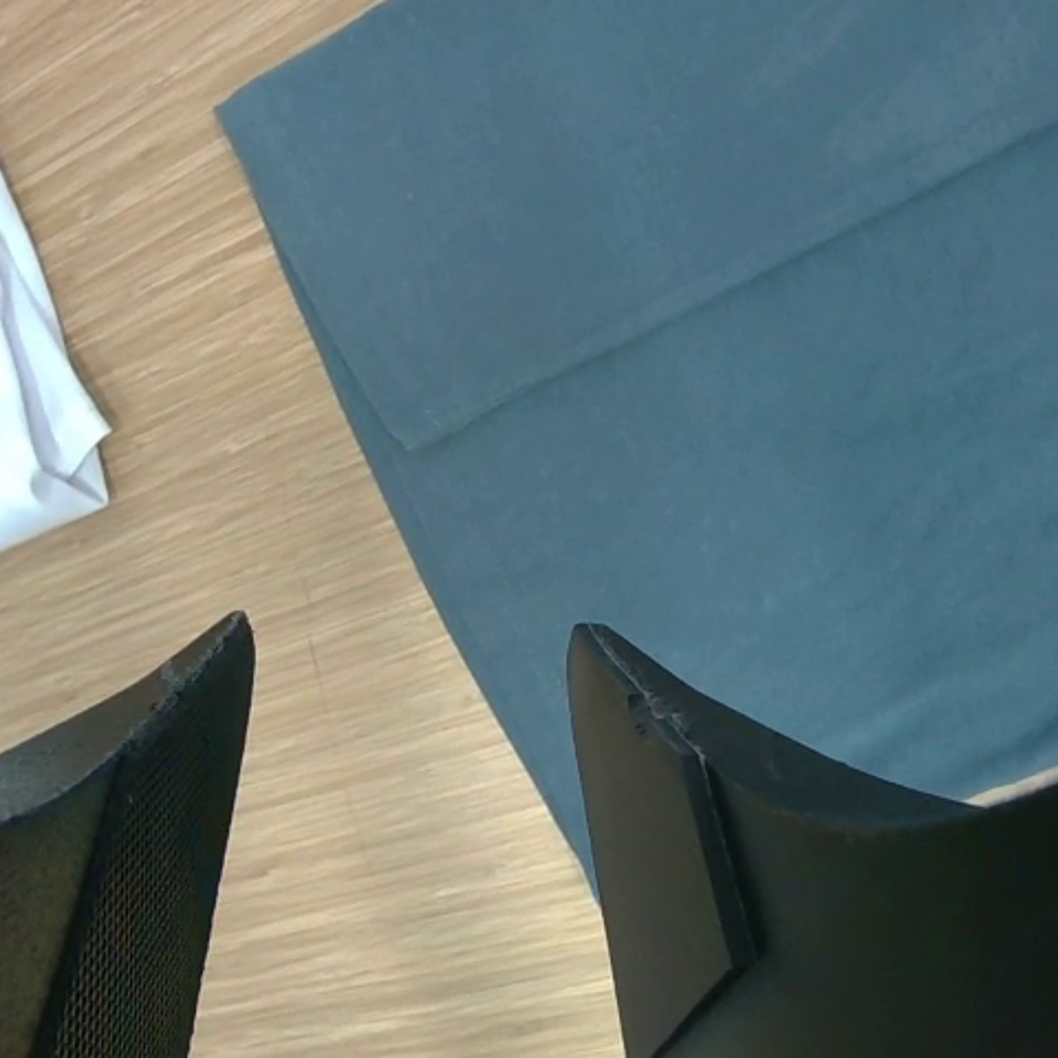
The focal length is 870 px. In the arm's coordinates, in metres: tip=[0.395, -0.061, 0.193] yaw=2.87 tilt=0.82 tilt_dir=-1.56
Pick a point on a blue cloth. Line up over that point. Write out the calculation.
Blue cloth: pixel (721, 309)
Going straight down, the gripper lands at: (560, 539)
Offset right in the image ≈ 0.054 m
Offset up in the image ≈ 0.081 m
Image right, in the arm's axes = (cos(yaw), sin(yaw)) = (cos(2.87), sin(2.87)) = (-0.963, 0.268)
Image up, in the arm's axes = (-sin(yaw), cos(yaw)) = (-0.268, -0.963)
Move = offset right × image right + offset up × image up = 0.054 × (-0.963, 0.268) + 0.081 × (-0.268, -0.963) = (-0.074, -0.064) m
Target = tip + move = (0.395, -0.061) + (-0.074, -0.064) = (0.321, -0.125) m
Length of the move = √((-0.074)² + (-0.064)²) = 0.098 m
Already lined up (within 0.02 m)? 0.098 ≥ 0.02, so no
